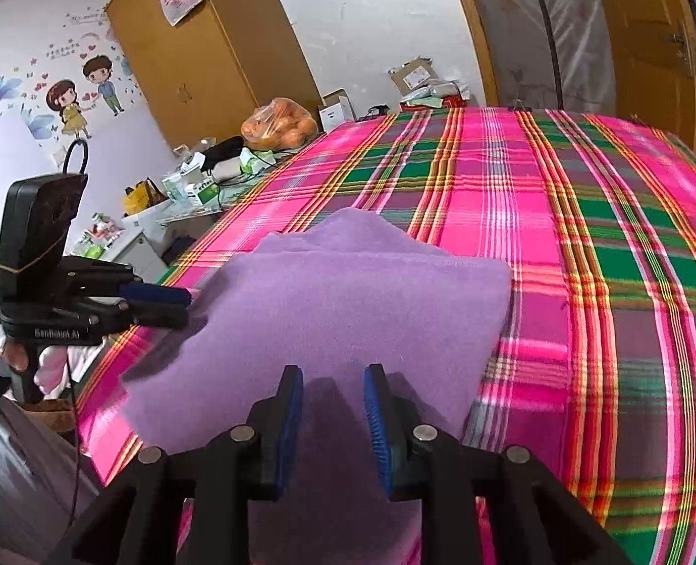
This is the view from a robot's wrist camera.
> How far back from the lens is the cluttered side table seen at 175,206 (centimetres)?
111.8
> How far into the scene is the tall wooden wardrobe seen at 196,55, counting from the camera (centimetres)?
107.5
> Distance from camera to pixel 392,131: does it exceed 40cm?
Yes
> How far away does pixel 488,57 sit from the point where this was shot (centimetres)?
111.2
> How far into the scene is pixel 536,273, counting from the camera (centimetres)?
18.4
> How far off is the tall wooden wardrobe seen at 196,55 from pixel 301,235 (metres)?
1.520
